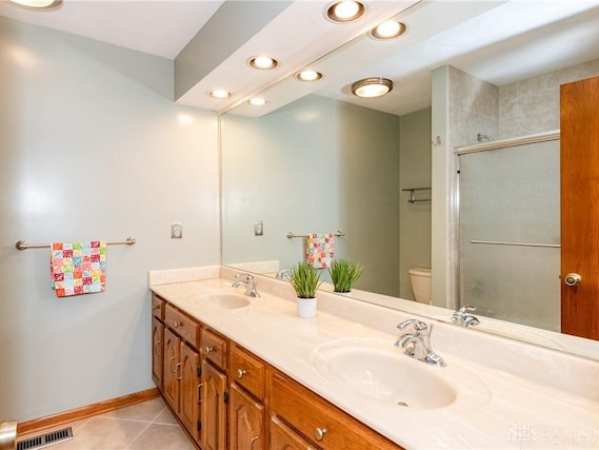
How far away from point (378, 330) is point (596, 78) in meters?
1.10

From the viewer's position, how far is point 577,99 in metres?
1.06

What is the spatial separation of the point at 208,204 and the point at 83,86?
1.11 metres

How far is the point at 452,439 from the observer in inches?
28.9

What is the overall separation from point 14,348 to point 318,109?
229 cm

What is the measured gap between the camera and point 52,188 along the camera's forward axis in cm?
203

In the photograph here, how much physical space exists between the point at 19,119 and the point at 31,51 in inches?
16.6

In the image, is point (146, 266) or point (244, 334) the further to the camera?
point (146, 266)

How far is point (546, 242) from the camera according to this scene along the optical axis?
1140mm

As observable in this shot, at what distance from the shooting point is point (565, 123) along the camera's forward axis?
108 centimetres

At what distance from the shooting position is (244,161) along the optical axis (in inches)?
102

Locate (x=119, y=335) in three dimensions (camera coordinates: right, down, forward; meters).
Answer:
(-1.23, 0.75, 2.28)

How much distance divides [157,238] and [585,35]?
2.41m

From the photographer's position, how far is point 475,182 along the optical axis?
1.39 m

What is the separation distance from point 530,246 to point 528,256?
4 cm

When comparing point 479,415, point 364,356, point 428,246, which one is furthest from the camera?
point 428,246

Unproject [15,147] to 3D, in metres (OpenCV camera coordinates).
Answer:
(-1.65, -0.45, 1.91)

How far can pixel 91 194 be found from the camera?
7.08 ft

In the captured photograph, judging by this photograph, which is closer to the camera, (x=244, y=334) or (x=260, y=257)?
(x=244, y=334)

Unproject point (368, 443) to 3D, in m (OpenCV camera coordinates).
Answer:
(0.16, 0.51, 0.80)

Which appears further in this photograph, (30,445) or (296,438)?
(30,445)

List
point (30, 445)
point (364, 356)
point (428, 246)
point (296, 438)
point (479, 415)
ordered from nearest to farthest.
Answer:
point (479, 415)
point (296, 438)
point (364, 356)
point (428, 246)
point (30, 445)

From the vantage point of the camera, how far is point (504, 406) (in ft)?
2.88
